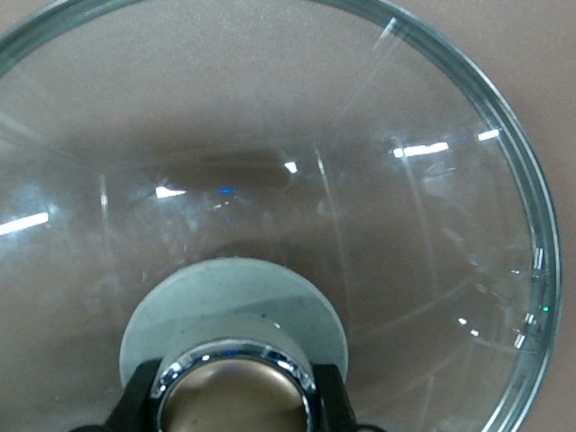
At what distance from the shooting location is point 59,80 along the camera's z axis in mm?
165

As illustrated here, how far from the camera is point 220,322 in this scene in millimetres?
147

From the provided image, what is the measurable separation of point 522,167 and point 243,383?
12.2 centimetres

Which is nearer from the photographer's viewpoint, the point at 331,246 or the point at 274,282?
the point at 274,282

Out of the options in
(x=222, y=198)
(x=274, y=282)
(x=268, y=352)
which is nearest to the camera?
(x=268, y=352)

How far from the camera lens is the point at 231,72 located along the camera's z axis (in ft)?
0.553

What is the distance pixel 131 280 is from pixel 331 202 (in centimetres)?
7.7

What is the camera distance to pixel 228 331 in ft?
0.454

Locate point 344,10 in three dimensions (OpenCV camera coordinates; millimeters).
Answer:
(18, -67, 166)

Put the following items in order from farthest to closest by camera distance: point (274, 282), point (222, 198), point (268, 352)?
point (222, 198) > point (274, 282) > point (268, 352)

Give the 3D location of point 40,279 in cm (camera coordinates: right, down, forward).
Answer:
(-8.8, 2.2, 18.1)

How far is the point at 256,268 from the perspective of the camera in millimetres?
156

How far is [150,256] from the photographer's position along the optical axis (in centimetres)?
18.2

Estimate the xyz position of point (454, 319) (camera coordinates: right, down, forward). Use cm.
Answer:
(6.2, 3.9, 19.7)

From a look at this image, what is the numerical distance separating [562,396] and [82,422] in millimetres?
189

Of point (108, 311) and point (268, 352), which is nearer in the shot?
point (268, 352)

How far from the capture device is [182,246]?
0.598 feet

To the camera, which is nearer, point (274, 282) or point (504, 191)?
point (274, 282)

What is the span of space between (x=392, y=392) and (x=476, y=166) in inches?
3.61

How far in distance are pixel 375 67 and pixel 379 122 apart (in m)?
0.018

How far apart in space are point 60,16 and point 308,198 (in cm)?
10.1

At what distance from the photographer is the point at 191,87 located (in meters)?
0.168

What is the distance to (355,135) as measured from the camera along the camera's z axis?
0.583ft
